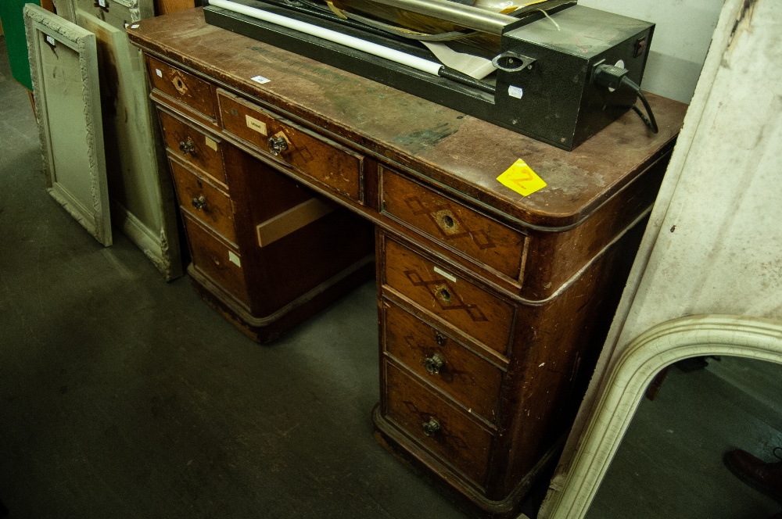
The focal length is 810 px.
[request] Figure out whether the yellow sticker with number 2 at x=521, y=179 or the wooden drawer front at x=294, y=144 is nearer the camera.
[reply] The yellow sticker with number 2.
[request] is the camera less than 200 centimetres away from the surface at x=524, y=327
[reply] Yes.
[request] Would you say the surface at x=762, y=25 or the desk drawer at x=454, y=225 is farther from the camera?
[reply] The desk drawer at x=454, y=225.
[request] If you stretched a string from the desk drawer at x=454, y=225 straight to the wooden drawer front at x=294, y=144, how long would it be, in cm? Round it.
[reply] 45 centimetres.
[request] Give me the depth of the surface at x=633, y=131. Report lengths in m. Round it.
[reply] 1.62 metres.
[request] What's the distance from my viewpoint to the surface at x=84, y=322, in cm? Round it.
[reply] 261 centimetres.
